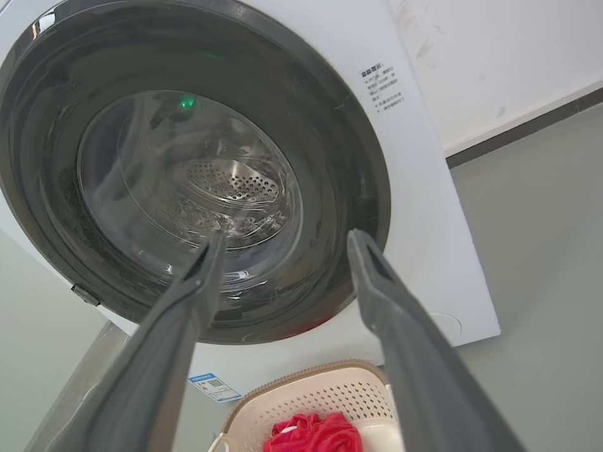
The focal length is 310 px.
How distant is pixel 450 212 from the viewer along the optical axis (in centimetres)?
39.7

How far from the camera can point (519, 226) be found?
72.7cm

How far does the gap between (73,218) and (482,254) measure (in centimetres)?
79.0

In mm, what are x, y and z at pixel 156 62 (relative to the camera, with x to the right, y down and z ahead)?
(-136, -154, 279)

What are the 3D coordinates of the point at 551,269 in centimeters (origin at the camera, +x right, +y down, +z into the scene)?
(48.0, 8.3, 61.4)

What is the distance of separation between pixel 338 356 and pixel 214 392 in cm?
32.3

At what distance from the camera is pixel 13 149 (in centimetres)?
34.0

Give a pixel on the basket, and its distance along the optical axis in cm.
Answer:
(322,392), 54.8 cm

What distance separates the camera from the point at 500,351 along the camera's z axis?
0.550 meters

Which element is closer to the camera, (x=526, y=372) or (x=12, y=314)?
(x=526, y=372)

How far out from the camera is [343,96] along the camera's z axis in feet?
0.904

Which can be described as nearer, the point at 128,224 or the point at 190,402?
the point at 128,224

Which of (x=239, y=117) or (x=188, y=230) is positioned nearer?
(x=239, y=117)

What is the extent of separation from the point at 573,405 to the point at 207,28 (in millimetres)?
656

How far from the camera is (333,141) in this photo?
1.000ft

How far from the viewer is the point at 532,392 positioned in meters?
0.483

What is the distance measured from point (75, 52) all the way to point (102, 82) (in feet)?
0.110

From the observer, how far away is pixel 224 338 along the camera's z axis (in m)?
0.509
